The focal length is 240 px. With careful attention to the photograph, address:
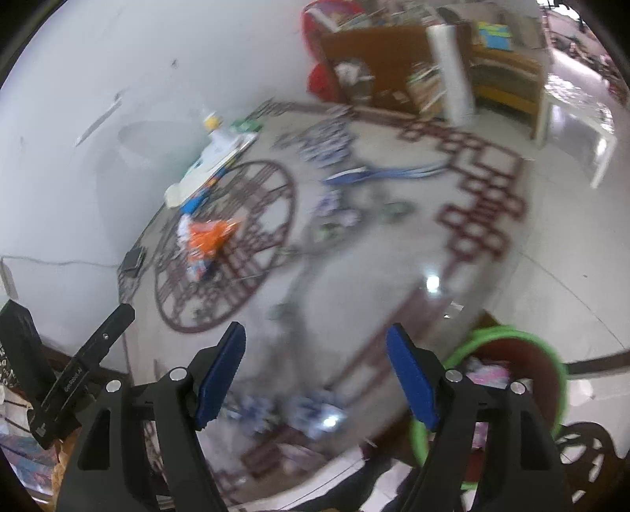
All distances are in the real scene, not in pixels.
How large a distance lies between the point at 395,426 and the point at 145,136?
3.201ft

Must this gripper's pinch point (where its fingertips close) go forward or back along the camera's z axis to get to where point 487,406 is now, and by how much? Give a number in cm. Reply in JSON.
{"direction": "back", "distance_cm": 7.2}

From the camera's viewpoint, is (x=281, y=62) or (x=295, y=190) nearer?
(x=295, y=190)

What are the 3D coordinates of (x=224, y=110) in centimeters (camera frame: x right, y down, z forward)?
(-33.6, -57.5, 71.5)

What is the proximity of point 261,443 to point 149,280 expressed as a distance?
527 mm

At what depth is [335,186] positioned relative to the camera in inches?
15.46

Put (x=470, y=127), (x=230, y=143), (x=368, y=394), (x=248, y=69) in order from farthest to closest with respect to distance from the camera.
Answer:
(x=248, y=69) → (x=230, y=143) → (x=470, y=127) → (x=368, y=394)

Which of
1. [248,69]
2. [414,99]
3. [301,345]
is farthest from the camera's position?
[248,69]

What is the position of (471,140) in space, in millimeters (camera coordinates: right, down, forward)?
(264, -213, 305)

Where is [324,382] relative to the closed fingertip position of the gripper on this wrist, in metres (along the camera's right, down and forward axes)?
(0.009, 0.101, 0.133)

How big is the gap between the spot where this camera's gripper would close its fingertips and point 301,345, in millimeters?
179

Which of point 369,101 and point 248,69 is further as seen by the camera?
point 248,69

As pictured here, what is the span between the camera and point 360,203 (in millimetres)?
353

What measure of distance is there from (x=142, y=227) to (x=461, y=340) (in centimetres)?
99.8

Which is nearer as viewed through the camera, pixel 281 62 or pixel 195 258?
pixel 195 258

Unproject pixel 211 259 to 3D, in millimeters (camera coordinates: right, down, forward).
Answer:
(-195, -12, 423)

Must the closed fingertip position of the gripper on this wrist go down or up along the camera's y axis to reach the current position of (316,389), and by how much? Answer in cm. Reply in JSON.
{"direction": "down", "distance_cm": 11.0}

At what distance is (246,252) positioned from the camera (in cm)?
41.4

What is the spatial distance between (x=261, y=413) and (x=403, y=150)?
1.520ft

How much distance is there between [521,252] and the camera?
0.222 metres

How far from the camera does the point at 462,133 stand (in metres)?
0.320

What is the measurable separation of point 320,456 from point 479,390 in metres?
0.246

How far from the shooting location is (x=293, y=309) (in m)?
0.324

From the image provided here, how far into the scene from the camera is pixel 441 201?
296mm

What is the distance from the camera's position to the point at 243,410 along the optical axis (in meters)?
0.286

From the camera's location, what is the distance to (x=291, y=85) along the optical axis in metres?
0.808

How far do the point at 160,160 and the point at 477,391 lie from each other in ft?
3.129
